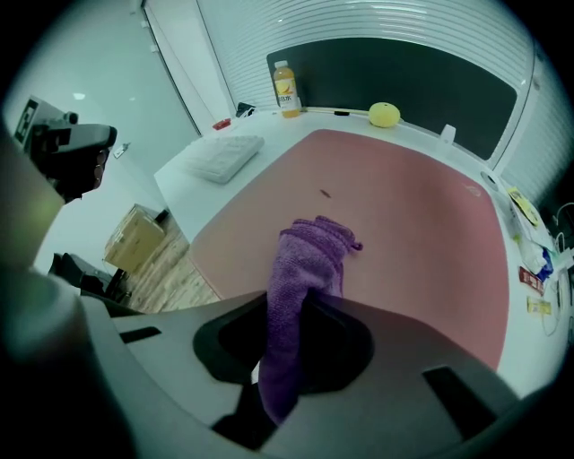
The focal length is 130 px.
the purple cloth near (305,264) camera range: 0.090m
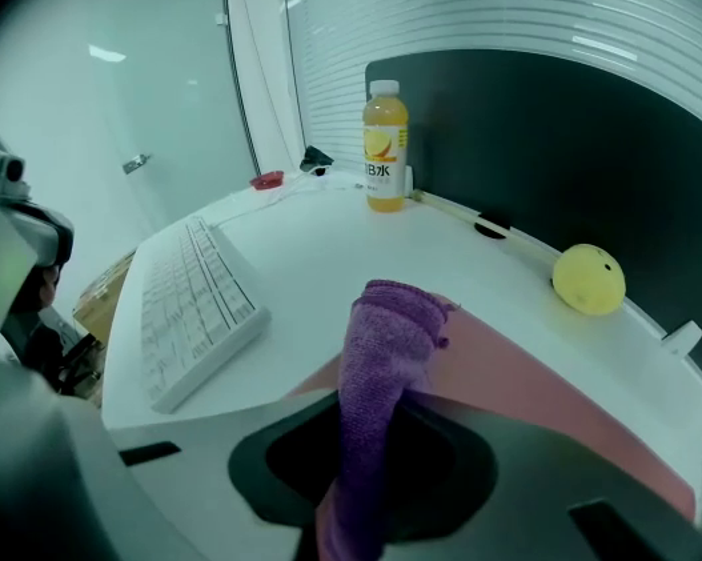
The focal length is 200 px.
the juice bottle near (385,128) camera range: 0.239m
